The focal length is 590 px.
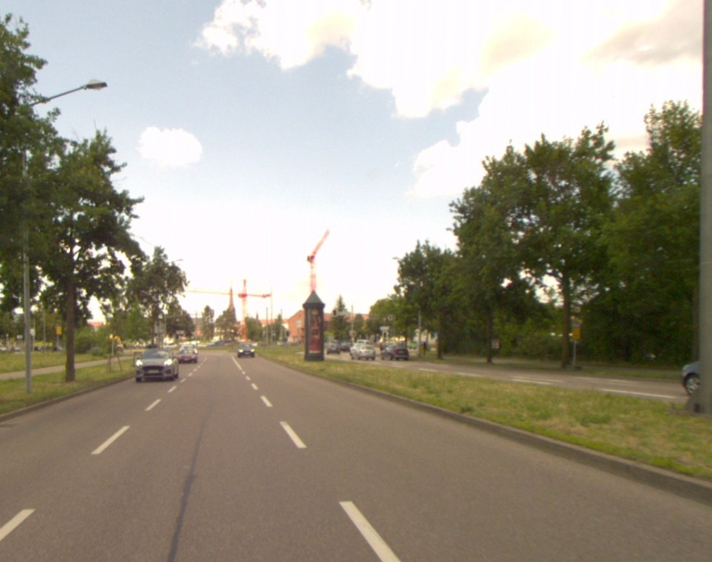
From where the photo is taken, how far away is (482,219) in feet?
125

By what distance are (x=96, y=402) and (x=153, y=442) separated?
822 cm

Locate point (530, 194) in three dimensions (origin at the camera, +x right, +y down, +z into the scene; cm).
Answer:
(881, -449, 3635)

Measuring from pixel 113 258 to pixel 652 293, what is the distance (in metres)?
26.7

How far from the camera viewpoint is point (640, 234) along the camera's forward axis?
1101 inches

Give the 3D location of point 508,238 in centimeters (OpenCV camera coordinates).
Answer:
(750, -203, 3482)

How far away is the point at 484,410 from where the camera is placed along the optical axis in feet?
40.6

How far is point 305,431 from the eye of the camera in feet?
36.1

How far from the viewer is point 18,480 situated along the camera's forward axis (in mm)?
6574

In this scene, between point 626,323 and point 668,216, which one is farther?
point 626,323

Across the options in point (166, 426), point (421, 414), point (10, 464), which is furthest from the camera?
point (421, 414)

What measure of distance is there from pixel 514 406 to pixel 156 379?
1995 centimetres

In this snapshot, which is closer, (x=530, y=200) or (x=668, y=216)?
(x=668, y=216)

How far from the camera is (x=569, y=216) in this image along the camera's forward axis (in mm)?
36403

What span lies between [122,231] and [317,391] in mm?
10578

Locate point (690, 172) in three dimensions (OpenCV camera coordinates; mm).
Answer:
(12638, -4039, 28060)

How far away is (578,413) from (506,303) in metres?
34.9

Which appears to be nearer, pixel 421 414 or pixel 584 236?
pixel 421 414

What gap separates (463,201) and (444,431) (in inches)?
1125

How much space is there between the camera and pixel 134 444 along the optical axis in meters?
9.33

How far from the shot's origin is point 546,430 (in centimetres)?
974

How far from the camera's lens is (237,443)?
9389 millimetres

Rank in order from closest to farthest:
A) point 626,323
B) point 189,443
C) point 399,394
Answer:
point 189,443 → point 399,394 → point 626,323
